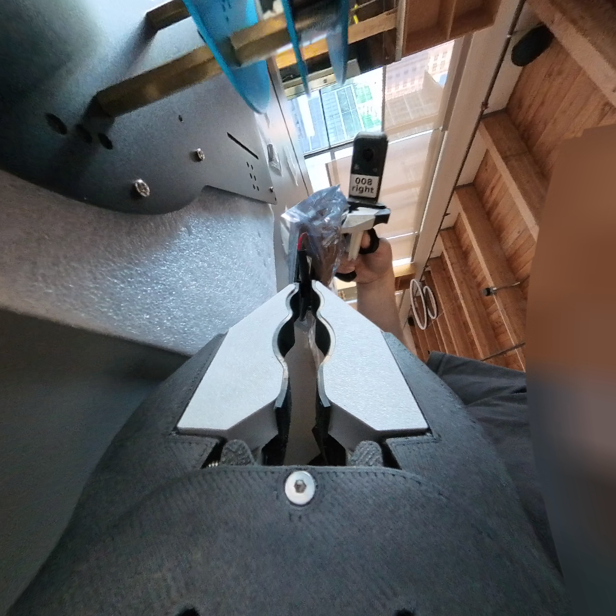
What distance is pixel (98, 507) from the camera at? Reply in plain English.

Seen from the camera, pixel (98, 507) lies at a depth of 5.1 cm.

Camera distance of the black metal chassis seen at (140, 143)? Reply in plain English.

The distance between the lens and the black metal chassis seen at (140, 143) is 8.7 cm.

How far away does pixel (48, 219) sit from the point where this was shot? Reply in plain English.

From the viewpoint of this photo, pixel (48, 219) is 6.2 cm away.

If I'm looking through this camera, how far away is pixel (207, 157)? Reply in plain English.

Seen from the camera, pixel (207, 157) lies at a depth of 13.3 cm.

